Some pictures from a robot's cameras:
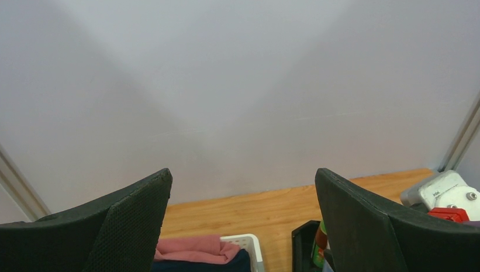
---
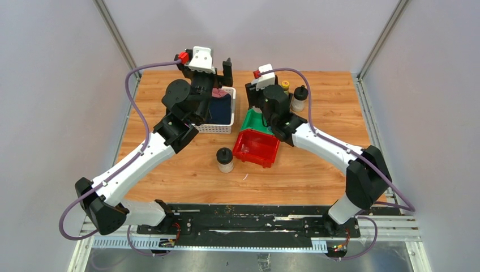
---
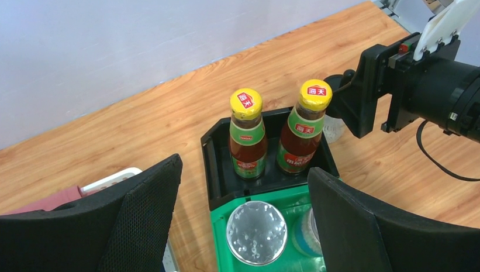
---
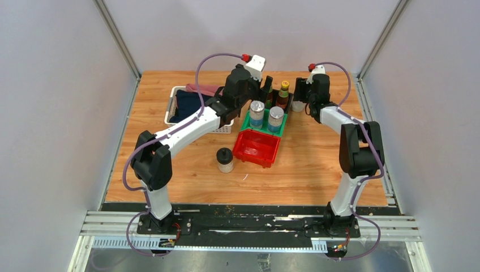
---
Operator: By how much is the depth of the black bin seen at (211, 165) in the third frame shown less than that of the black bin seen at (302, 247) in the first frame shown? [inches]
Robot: 7.3
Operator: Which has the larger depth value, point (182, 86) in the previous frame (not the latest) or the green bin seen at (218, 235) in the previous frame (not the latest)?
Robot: point (182, 86) in the previous frame (not the latest)
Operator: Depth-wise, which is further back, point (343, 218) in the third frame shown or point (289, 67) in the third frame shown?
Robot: point (289, 67) in the third frame shown
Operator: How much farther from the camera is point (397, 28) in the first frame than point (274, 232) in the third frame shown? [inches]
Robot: 12.0
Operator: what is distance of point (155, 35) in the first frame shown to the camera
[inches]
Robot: 19.0
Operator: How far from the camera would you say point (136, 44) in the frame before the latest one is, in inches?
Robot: 16.4
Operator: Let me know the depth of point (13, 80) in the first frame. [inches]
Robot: 19.4
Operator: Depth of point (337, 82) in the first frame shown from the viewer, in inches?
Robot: 23.2
